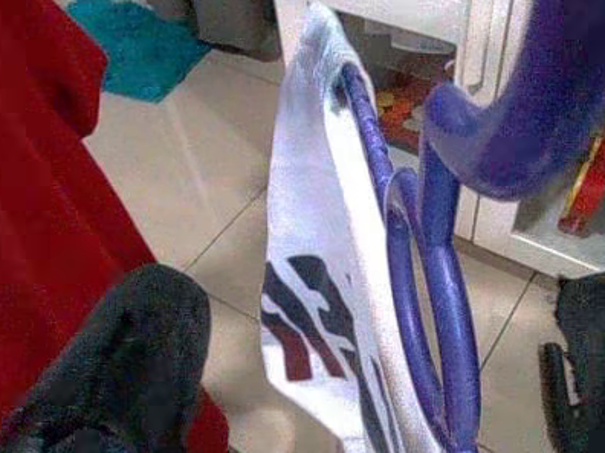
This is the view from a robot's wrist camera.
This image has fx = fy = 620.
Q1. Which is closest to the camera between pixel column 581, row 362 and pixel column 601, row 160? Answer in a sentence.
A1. Looking at pixel column 581, row 362 and pixel column 601, row 160, the camera sits closer to pixel column 581, row 362.

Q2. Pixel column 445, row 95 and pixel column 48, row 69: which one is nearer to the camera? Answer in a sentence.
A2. Between pixel column 445, row 95 and pixel column 48, row 69, the lens is nearest to pixel column 445, row 95.

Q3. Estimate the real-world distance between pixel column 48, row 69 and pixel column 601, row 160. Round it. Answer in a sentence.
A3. The 3D distance between pixel column 48, row 69 and pixel column 601, row 160 comes to 75 centimeters.

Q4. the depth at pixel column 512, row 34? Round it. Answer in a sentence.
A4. The depth of pixel column 512, row 34 is 73 centimeters.

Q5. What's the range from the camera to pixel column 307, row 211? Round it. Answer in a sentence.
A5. Relative to the camera, pixel column 307, row 211 sits at a depth of 31 centimeters.

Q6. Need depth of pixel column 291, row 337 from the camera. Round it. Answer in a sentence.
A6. The camera is separated from pixel column 291, row 337 by 40 centimeters.

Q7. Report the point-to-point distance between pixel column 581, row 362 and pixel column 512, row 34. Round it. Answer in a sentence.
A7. Measured point to point, pixel column 581, row 362 and pixel column 512, row 34 are 72 centimeters apart.

